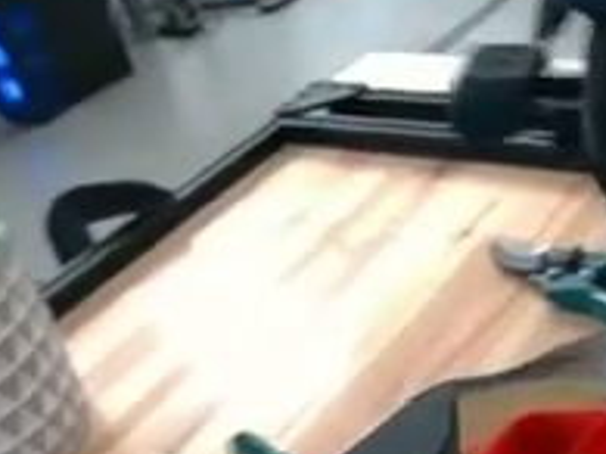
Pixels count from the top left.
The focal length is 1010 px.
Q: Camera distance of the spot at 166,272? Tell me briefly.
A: Its depth is about 75.2 centimetres.
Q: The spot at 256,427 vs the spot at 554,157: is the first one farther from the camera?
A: No.
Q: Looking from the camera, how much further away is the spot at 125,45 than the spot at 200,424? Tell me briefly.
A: Around 338.7 centimetres, I think.
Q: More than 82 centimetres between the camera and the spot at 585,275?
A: No.
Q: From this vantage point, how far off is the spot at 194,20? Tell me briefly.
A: Estimated at 415.7 centimetres.
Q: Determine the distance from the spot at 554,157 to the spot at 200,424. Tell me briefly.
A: Just about 32.5 centimetres.
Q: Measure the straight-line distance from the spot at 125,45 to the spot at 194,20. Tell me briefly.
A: The distance is about 32.7 centimetres.
